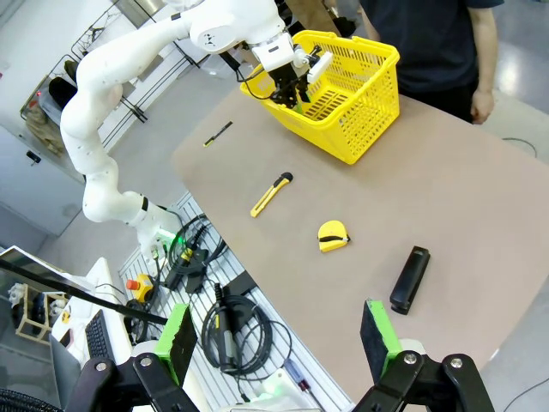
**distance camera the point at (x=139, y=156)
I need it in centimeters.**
Depth: 346.2 cm.

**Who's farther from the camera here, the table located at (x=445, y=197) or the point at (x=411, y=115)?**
Farther: the point at (x=411, y=115)

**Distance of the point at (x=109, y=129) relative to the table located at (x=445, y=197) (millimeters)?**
Looks like 4513 mm.

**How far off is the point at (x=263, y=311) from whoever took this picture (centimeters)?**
It's about 81.1 cm away.

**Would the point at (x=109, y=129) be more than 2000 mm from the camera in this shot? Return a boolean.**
true

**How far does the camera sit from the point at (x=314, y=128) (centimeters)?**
Approximately 58.1 cm.

